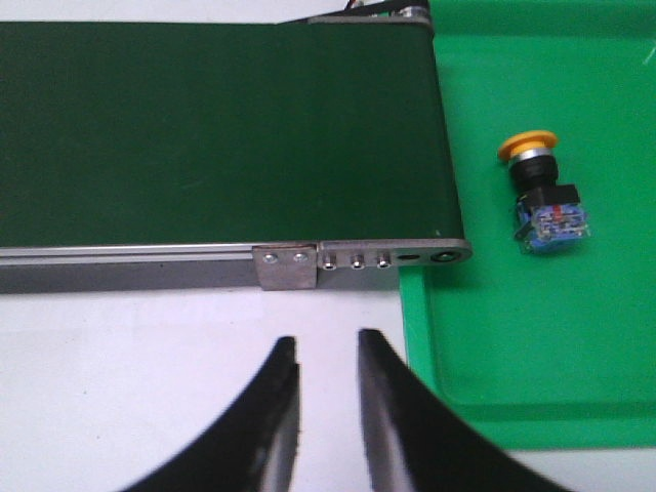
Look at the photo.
The fingertips would draw even with the green tray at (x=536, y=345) after a forward move of 6 inches.
To line the gripper up with the green tray, it needs to move 5 inches to the right.
